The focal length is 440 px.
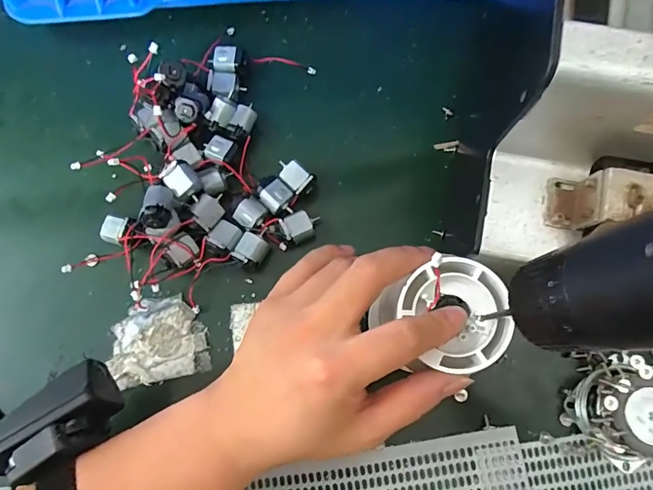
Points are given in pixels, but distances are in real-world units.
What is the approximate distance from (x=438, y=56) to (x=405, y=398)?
244 millimetres

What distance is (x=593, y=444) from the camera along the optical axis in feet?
0.871

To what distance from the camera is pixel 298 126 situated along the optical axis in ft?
1.039

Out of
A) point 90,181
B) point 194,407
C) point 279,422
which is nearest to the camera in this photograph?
point 279,422

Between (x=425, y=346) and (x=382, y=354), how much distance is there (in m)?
0.021

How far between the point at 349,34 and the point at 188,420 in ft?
0.937

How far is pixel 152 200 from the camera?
0.262 meters

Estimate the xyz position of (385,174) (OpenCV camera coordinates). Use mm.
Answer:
(42, -50, 314)

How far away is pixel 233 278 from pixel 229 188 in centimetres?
6.1

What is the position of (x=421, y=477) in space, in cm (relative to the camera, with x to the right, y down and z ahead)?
(5.8, 14.2, 26.6)

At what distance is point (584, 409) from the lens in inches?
10.68

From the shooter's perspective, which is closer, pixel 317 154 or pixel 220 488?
pixel 220 488

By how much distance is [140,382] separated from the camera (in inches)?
11.00

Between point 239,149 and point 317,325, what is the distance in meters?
0.156

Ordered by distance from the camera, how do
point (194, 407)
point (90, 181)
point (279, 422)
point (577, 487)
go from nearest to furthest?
1. point (279, 422)
2. point (194, 407)
3. point (577, 487)
4. point (90, 181)

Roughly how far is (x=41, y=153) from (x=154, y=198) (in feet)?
0.397

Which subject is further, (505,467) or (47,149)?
(47,149)

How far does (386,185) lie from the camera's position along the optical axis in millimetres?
312

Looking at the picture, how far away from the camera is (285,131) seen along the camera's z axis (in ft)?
1.028

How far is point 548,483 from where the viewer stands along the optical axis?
0.867 ft

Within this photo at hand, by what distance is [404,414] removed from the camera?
199 mm

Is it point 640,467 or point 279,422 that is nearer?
point 279,422

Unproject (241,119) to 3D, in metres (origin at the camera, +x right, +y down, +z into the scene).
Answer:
(-0.057, -0.085, 0.299)
